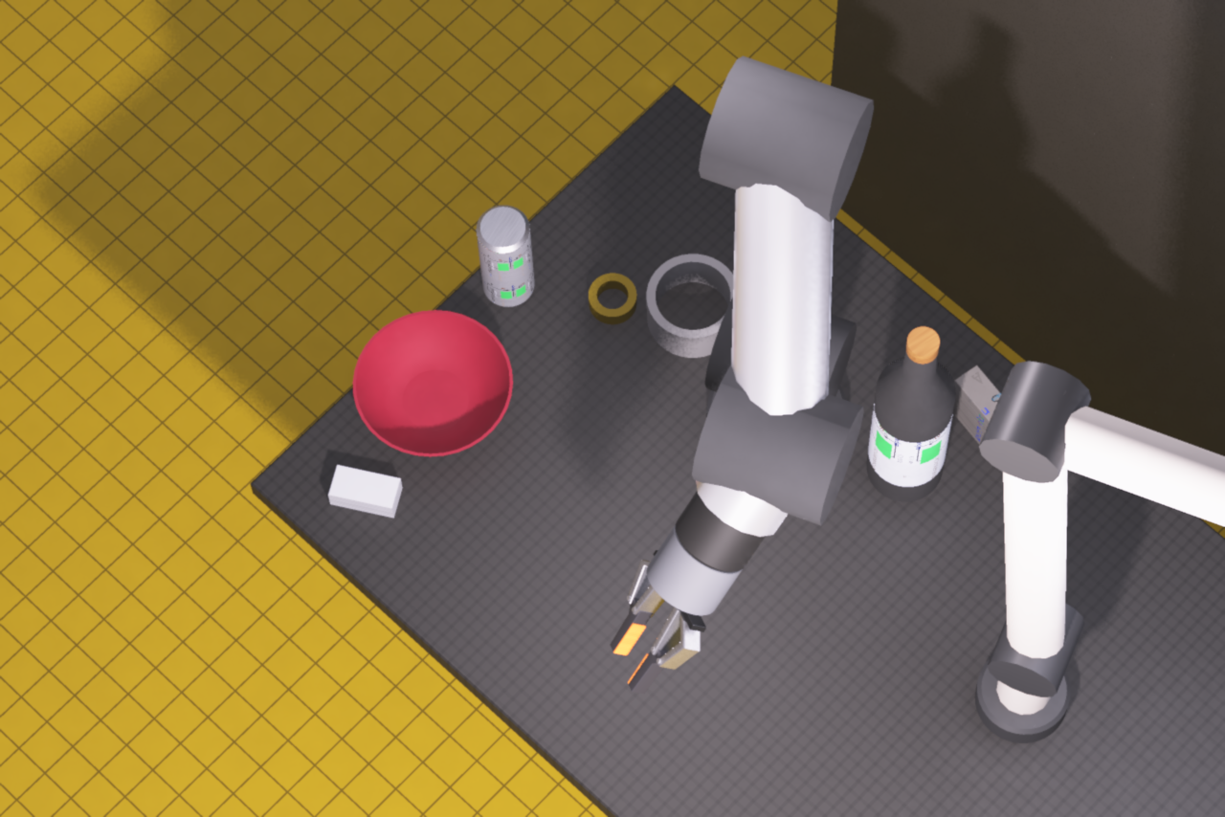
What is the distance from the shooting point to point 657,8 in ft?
14.960

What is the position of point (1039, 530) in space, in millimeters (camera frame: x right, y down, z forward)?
(361, 103, 3035)

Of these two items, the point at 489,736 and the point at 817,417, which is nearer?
the point at 817,417

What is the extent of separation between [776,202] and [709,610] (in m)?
0.378

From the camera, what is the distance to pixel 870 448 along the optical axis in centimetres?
352.2

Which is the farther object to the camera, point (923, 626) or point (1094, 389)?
point (1094, 389)

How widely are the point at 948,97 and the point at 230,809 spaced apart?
1.161 metres

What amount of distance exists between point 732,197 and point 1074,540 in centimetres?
50.6

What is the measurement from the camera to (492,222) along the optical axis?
11.644ft

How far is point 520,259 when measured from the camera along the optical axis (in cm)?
356.6

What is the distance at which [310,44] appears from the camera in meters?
4.547

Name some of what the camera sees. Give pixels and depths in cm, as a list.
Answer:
- can [505, 255]: 354.6 cm

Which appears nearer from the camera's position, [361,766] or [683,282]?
[683,282]

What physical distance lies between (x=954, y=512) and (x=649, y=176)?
0.482 metres

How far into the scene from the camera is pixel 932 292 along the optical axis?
173.01 inches

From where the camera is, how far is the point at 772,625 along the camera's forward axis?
351.8 centimetres

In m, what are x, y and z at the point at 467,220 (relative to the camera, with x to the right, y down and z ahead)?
(-0.180, -0.233, 4.444)

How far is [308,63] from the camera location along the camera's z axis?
14.883ft
